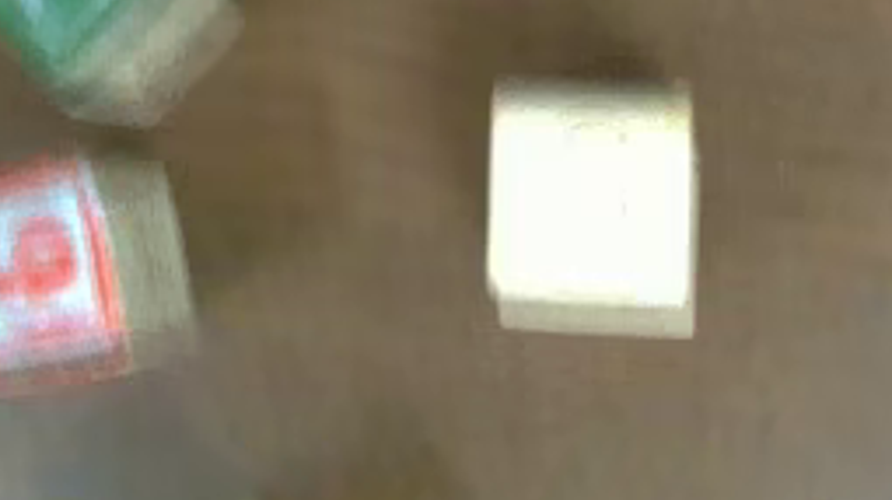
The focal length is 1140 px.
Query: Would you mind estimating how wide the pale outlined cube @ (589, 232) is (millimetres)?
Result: 31 mm.
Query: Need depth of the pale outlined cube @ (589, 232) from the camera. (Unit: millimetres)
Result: 177 mm.
